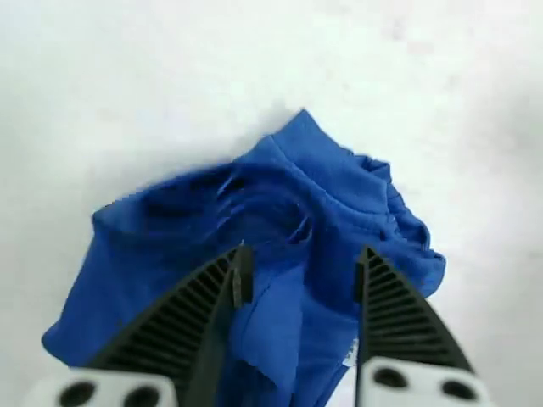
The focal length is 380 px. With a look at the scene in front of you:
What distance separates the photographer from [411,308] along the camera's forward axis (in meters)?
0.097

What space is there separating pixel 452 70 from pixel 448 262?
91 millimetres

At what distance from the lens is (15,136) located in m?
0.184

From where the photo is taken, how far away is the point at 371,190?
16.5cm

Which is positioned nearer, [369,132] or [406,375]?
[406,375]

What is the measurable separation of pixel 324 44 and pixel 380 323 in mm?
122

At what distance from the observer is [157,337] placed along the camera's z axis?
0.294 feet

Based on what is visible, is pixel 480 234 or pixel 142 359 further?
pixel 480 234

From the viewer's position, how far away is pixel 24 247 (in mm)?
202

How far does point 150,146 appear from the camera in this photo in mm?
182

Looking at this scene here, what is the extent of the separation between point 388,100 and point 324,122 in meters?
0.029

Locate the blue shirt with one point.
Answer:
(280,204)

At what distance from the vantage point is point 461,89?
0.169 meters

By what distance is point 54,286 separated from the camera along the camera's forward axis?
0.679 feet

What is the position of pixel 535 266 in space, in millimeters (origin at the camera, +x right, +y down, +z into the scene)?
(132, 31, 192)

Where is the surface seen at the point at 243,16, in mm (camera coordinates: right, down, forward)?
(-12, -80, 163)

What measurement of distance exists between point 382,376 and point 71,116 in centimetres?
17.2

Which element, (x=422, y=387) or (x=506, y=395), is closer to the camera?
(x=422, y=387)
